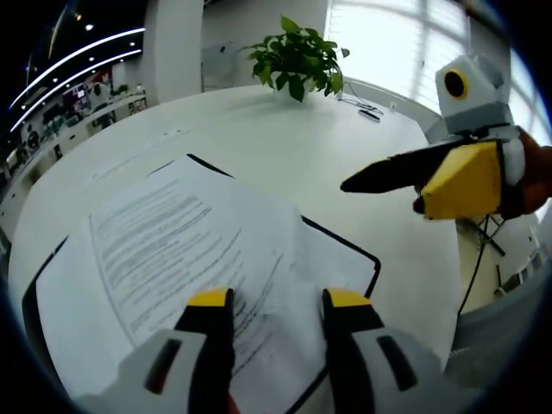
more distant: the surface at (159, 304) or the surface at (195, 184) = surface at (195, 184)
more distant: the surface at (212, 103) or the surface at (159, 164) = surface at (212, 103)
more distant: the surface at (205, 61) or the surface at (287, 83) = surface at (205, 61)
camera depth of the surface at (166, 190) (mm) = 195
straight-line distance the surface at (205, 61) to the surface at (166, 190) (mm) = 3567
